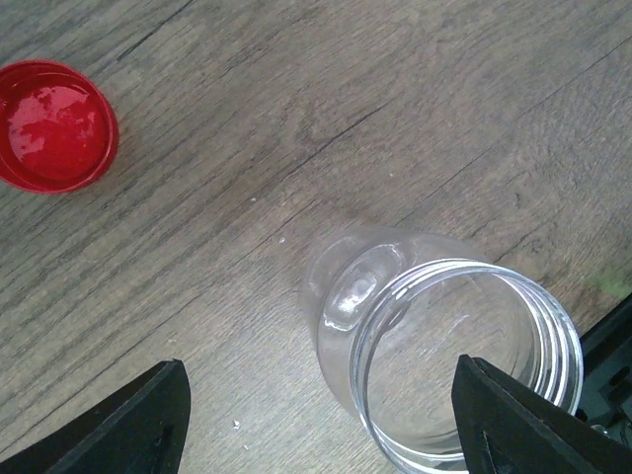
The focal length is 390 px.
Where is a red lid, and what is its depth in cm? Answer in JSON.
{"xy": [57, 122], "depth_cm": 19.9}
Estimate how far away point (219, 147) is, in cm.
21.1
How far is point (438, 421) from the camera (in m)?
0.242
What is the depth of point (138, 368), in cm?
21.5
